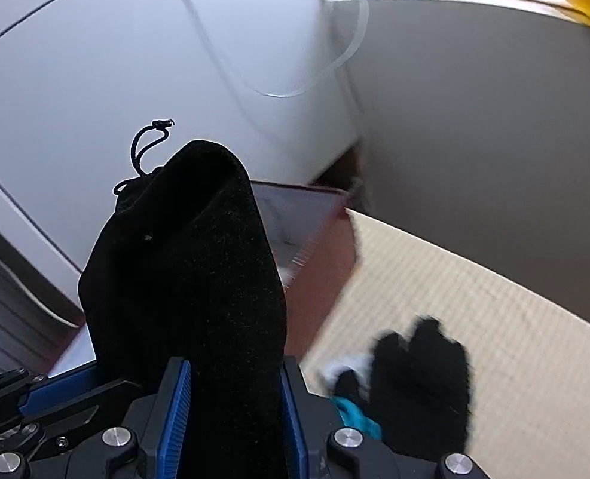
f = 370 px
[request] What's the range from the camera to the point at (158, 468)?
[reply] 60 millimeters from the camera.
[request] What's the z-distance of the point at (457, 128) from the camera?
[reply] It's roughly 594 millimeters from the lens.
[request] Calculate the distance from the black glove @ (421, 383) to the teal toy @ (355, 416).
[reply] The distance is about 62 millimeters.
